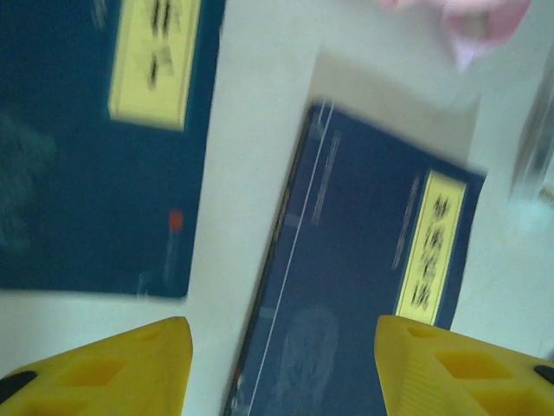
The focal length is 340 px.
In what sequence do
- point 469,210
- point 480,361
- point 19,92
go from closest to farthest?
point 480,361, point 19,92, point 469,210

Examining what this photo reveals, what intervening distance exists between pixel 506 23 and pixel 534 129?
84 mm

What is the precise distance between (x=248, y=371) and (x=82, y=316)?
0.083 metres

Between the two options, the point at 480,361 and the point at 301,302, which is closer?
the point at 480,361

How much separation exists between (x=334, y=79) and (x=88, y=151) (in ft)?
0.438

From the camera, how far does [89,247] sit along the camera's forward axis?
137 millimetres

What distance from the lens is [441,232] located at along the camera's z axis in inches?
8.51

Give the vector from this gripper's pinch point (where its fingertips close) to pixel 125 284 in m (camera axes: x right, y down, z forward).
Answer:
(-0.065, -0.003, 0.048)

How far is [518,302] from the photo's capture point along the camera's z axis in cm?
26.7

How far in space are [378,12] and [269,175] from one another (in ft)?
0.405

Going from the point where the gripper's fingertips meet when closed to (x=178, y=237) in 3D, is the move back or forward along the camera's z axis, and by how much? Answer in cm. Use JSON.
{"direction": "forward", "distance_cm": 5.4}

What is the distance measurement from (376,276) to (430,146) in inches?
3.76

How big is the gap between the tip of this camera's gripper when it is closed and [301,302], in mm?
91

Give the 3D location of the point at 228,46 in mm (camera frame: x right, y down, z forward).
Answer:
(-25, -81, 170)

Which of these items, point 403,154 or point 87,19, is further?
point 403,154

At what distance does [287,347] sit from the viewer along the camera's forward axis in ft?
0.591

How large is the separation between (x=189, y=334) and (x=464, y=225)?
0.197 m

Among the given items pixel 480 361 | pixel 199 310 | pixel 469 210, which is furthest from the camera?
pixel 469 210

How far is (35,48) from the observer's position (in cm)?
12.9

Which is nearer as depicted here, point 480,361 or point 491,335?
point 480,361

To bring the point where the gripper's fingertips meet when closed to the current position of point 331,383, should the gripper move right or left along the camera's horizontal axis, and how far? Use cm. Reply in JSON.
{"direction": "right", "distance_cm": 2.9}

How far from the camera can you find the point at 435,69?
0.225 m

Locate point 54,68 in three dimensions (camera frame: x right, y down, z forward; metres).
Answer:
(-0.087, -0.055, 0.132)

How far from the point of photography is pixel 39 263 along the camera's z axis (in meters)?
0.131

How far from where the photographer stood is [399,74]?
213mm

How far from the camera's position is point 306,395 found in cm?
18.5

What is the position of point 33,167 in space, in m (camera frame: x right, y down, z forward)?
(-0.094, -0.015, 0.130)
